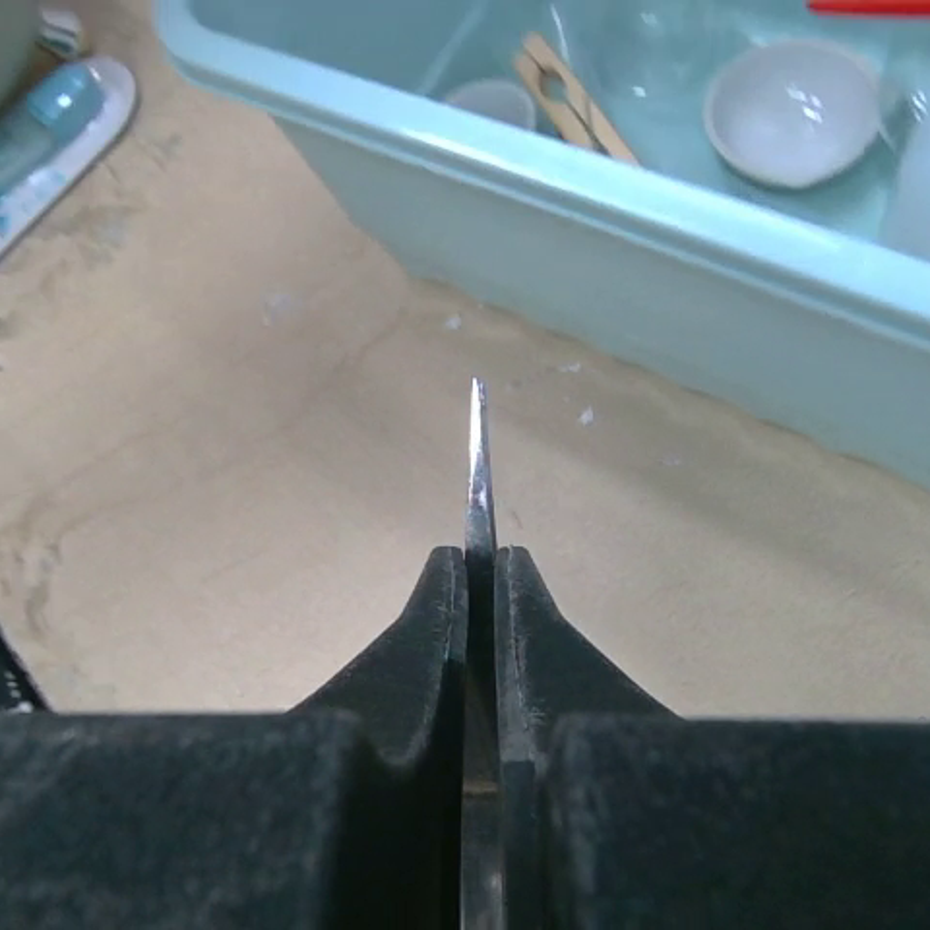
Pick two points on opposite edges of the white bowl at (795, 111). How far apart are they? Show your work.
Physical size ≈ 6.7 cm
Edge pixels: (704, 114), (882, 114)
Size in the image = 882 − 704 = 178 px
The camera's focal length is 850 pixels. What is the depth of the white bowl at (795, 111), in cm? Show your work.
Depth = focal length × physical size ÷ size in the image = 850 × 6.7 ÷ 178 = 32.0 cm
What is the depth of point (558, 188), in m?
0.205
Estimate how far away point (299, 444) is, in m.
0.348
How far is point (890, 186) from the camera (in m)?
0.321
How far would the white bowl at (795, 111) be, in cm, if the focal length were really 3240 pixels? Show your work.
Depth = focal length × physical size ÷ size in the image = 3240 × 6.7 ÷ 178 = 122.0 cm
